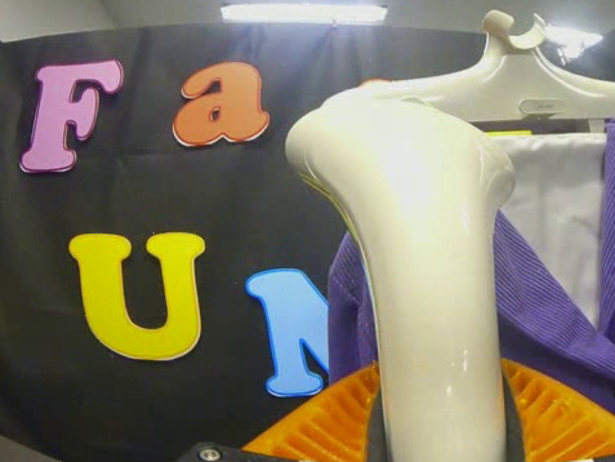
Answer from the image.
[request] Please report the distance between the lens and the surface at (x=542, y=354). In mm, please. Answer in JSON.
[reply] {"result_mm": 256}
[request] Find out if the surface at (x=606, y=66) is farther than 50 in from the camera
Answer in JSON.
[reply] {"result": false}
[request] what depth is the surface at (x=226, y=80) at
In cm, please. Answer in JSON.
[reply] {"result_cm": 98.2}
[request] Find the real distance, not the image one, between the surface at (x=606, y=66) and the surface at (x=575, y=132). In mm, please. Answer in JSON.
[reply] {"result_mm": 843}
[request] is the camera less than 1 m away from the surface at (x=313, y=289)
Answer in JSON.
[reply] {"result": true}
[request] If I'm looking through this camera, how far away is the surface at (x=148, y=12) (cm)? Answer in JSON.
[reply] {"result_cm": 244.3}
